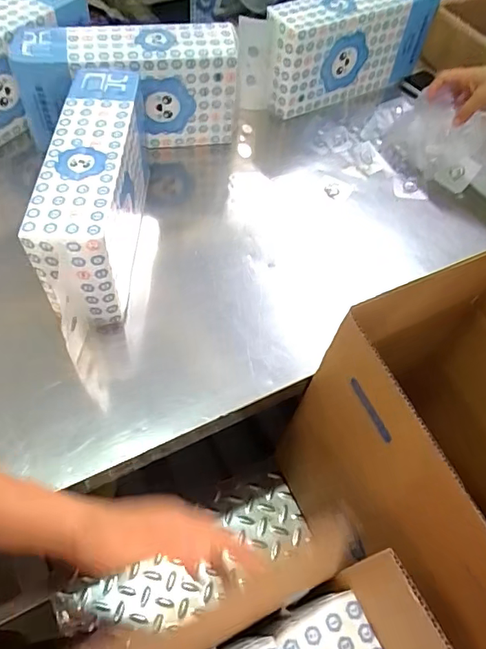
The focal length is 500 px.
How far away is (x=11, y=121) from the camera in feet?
2.609

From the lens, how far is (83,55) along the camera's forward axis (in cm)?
68.7

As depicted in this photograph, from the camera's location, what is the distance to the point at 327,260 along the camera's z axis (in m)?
0.740

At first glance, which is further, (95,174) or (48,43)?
(48,43)

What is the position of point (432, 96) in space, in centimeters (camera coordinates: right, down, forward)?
(31.1, -37.6, 82.1)

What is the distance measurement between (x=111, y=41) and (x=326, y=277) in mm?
453

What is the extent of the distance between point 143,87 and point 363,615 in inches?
28.49

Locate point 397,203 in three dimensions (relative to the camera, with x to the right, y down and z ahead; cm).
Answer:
(25.6, -20.0, 82.3)

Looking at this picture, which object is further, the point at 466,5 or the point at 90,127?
the point at 466,5

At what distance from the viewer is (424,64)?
119.7 centimetres

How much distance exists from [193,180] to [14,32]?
0.346 metres

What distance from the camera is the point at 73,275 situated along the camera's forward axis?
21.74 inches

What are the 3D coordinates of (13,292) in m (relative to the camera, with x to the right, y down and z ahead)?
(-0.423, -0.058, 0.913)

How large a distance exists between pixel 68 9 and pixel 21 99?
0.166 meters

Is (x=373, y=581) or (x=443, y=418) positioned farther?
(x=443, y=418)

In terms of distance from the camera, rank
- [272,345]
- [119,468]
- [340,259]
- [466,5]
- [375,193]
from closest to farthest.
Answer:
[119,468]
[272,345]
[340,259]
[375,193]
[466,5]

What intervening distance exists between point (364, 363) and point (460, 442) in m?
0.424

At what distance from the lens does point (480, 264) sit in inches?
22.68

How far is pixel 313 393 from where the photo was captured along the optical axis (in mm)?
626

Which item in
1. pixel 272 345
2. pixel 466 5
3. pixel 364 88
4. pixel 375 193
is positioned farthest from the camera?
pixel 466 5

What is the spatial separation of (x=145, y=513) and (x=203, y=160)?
66.2 cm

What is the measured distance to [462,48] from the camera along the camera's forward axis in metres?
1.162

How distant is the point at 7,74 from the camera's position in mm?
720
